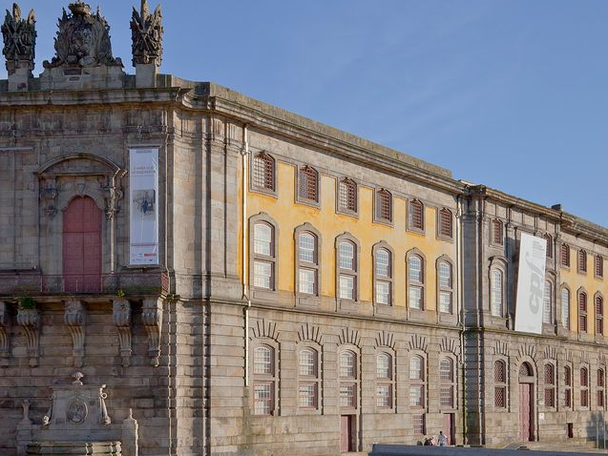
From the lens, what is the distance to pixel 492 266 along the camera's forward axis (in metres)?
64.2

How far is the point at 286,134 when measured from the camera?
4909 cm

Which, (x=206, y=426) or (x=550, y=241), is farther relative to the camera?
(x=550, y=241)

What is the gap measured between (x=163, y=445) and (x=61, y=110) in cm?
1251

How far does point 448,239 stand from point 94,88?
2371 cm

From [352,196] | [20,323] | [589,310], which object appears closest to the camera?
[20,323]

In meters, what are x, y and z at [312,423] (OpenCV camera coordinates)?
(0.35, 7.97, 49.96)

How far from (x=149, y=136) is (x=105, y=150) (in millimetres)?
1647

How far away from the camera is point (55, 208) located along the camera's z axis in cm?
4390

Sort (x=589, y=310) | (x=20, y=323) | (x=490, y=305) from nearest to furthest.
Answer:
(x=20, y=323)
(x=490, y=305)
(x=589, y=310)

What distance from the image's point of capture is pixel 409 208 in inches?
2297

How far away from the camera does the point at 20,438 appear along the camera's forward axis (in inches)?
1681

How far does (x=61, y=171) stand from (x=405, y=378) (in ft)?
67.7

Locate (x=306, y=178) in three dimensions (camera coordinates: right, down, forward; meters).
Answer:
(0.12, -2.05, 50.90)

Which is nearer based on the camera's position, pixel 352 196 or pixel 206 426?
pixel 206 426

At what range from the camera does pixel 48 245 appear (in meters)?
43.9

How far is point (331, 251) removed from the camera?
52435 millimetres

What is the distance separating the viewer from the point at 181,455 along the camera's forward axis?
142ft

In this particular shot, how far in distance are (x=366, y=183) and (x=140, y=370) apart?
1618cm

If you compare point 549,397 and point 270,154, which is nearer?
point 270,154

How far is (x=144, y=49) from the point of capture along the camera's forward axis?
44.2 metres

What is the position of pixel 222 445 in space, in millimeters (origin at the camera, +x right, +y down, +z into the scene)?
(-2956, 7948, 44611)

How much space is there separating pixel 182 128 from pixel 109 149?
2.77 metres
